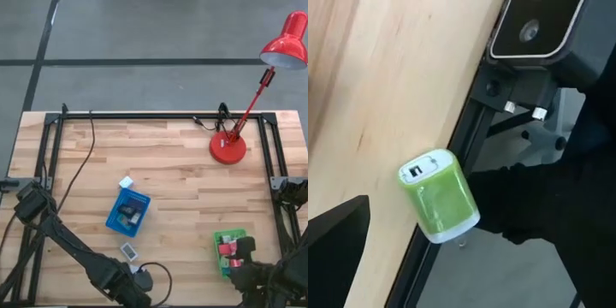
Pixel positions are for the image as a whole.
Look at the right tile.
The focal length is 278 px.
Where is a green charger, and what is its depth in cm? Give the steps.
Position in the image: (438, 194)
Endpoints: (421, 155), (458, 235)
Apparent size = sqrt((458 - 421)^2 + (235 - 155)^2) = 88 px
Real size ≈ 4.1 cm
Depth = focal length * real size / apparent size = 278 * 4.1 / 88 = 13.0 cm
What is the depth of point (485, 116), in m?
0.15
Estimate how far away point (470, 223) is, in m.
0.13
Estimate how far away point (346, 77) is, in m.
0.12
